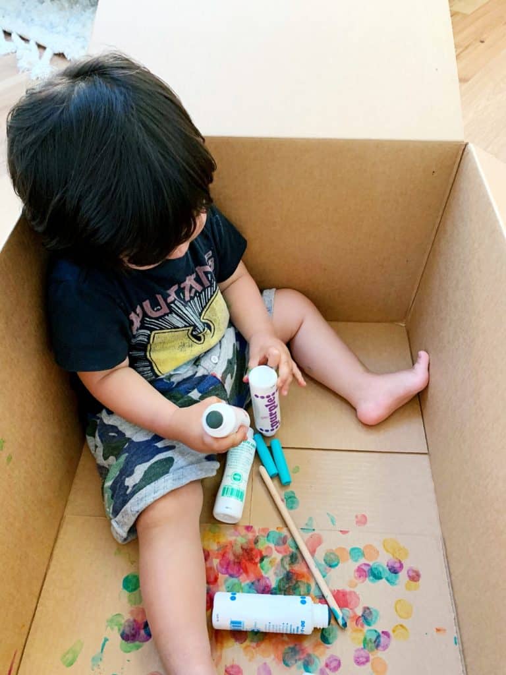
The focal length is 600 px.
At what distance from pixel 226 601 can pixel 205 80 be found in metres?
0.55

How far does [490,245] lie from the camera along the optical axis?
0.57m

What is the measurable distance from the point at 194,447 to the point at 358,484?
223 millimetres

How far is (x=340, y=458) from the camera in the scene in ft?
2.41

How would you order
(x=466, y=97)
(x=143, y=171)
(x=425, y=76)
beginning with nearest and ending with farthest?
(x=143, y=171)
(x=425, y=76)
(x=466, y=97)

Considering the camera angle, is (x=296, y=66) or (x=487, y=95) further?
(x=487, y=95)

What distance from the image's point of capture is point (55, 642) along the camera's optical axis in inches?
24.0

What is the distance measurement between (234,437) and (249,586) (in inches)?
7.2

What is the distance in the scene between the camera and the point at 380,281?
2.59 ft

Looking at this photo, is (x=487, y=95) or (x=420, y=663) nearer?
(x=420, y=663)

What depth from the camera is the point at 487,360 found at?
569 mm

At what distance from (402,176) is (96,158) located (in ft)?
1.17

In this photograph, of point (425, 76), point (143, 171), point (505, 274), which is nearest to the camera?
point (143, 171)

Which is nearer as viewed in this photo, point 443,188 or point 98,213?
point 98,213

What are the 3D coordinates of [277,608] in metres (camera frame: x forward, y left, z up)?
(0.60, -0.02, -0.27)

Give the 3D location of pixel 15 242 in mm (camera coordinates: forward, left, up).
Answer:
(542, 214, 86)

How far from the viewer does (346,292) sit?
0.81 metres

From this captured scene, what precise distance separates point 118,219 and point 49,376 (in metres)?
0.24

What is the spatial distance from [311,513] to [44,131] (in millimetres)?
486

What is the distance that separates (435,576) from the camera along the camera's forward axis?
646mm

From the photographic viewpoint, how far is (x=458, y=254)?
65 cm

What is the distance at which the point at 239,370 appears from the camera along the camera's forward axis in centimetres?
74

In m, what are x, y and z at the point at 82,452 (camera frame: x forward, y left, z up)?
(0.74, 0.21, -0.14)
